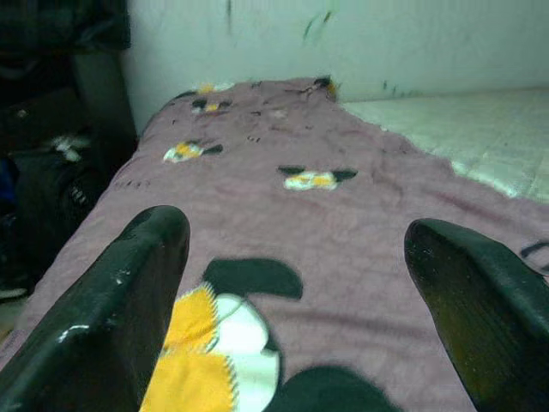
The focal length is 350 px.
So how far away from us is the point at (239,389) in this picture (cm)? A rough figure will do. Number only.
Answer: 24
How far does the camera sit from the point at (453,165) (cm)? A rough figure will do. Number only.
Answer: 68
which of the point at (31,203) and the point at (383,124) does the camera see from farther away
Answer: point at (383,124)
